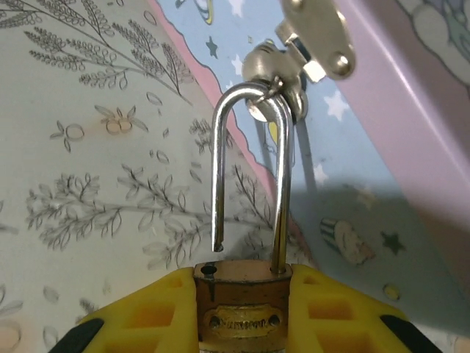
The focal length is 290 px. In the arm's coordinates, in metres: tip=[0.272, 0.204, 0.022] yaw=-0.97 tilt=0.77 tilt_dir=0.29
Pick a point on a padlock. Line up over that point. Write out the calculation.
Padlock: at (242, 302)
Going straight down, the gripper lands at: (240, 285)
Gap right in the image ≈ -0.004 m
Gap up in the image ≈ -0.004 m
Image right, in the arm's axes = (cos(yaw), sin(yaw)) = (cos(-0.97), sin(-0.97)) = (0.565, -0.825)
Image up, in the arm's axes = (-sin(yaw), cos(yaw)) = (0.825, 0.565)
Move = gap right · image right + gap up · image up = -0.004 · (0.565, -0.825) + (-0.004) · (0.825, 0.565) = (-0.006, 0.001) m
Goal = tip + move = (0.272, 0.204) + (-0.006, 0.001) = (0.266, 0.205) m
Length of the move = √((-0.006)² + 0.001²) = 0.006 m
Already lined up (within 0.02 m)? 0.006 < 0.02, so yes
